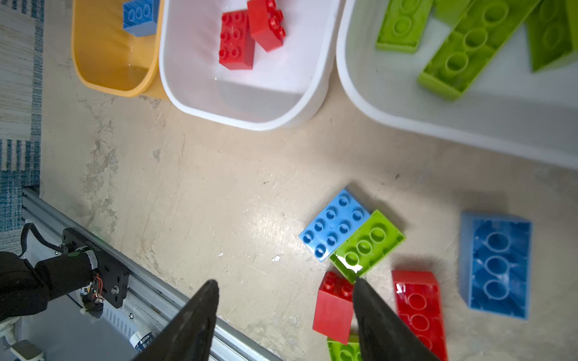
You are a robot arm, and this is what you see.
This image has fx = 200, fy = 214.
Q1. Say someone nudges the blue brick at <496, 237> straight away from the middle of the picture. Would it slide right or left?
A1. right

Q2. Suppose the blue brick at <496, 237> leans over sideways onto the green brick at <378, 236>. Which side of the blue brick at <496, 237> should be propped, right or left, camera's view?
A2. left

Q3. Calling sorted(objects, key=lambda o: o.y) on pixel coordinates with y pointing down, which is last, the green brick at <378, 236> or the lime green lego at <408, 13>?
A3. the green brick

